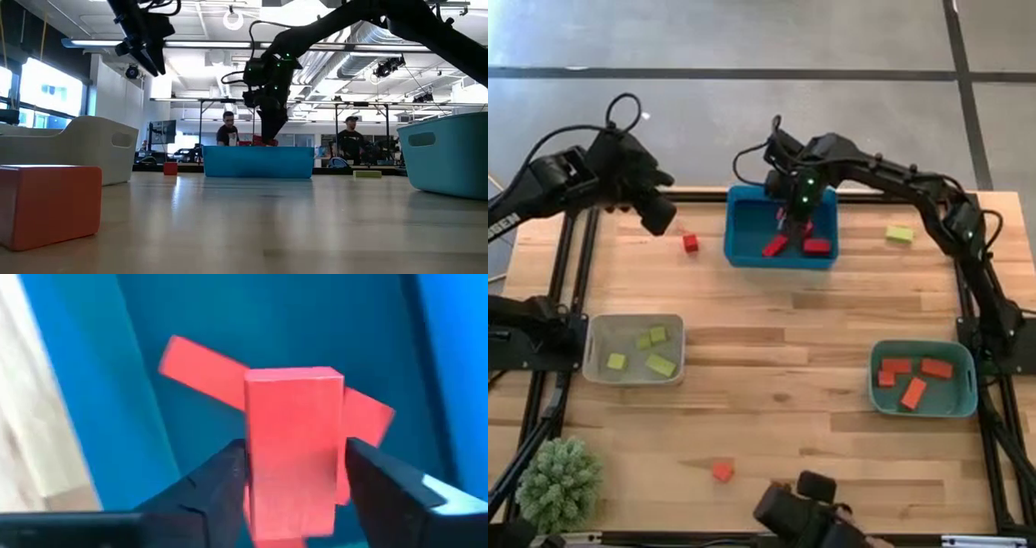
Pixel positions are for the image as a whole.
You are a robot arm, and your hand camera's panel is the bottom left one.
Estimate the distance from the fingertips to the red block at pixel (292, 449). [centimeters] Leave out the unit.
1.3

